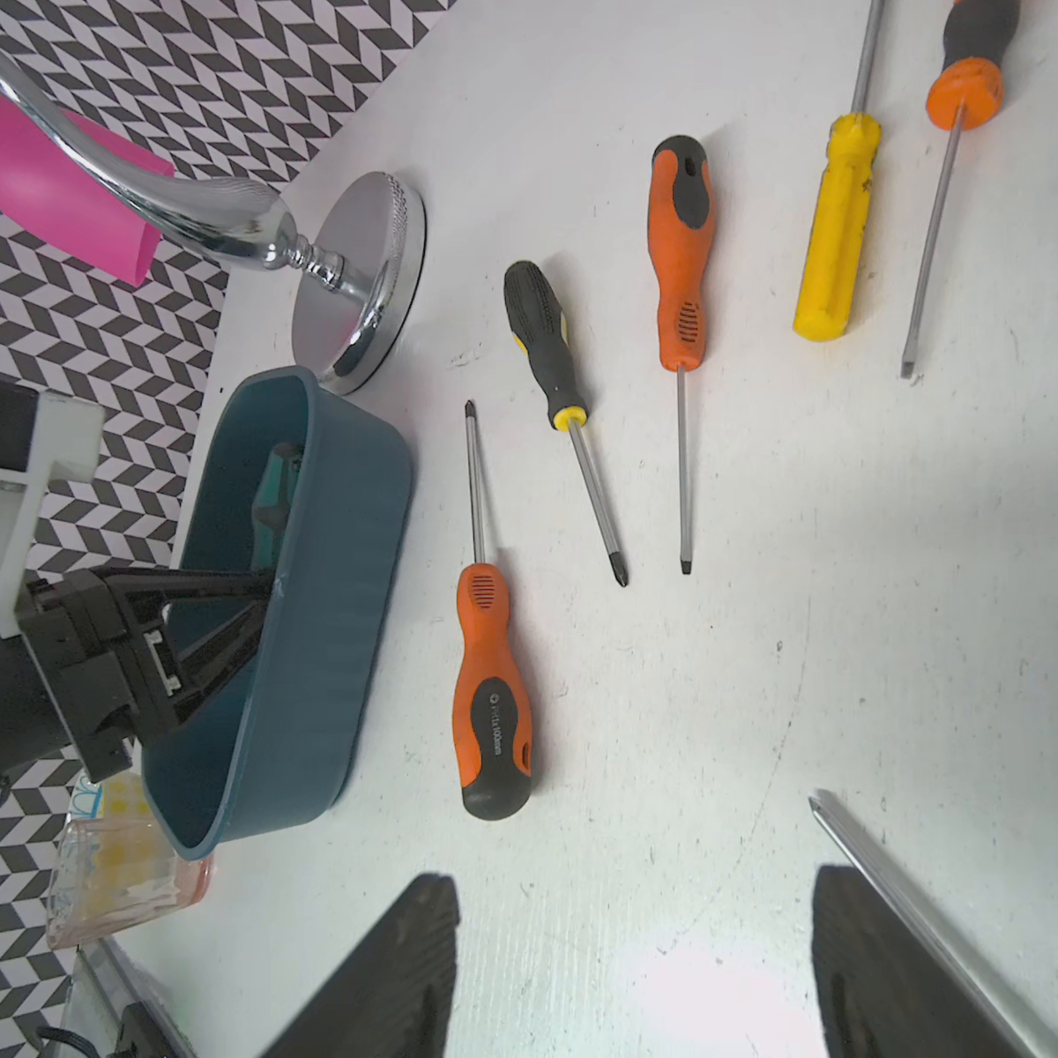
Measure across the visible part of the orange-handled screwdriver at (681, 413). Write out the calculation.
Physical size ≈ 14.7 cm
Edges: (681, 136), (681, 565)
Size in pixels = 565 − 136 = 429 px
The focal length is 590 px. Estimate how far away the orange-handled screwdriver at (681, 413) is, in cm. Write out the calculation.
Distance = focal length × physical size ÷ size in pixels = 590 × 14.7 ÷ 429 = 20.2 cm
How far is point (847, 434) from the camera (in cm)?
18.2
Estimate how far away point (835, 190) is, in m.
0.18
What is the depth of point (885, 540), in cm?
17.0
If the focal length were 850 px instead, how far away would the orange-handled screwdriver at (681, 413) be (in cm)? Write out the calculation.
Distance = focal length × physical size ÷ size in pixels = 850 × 14.7 ÷ 429 = 29.1 cm
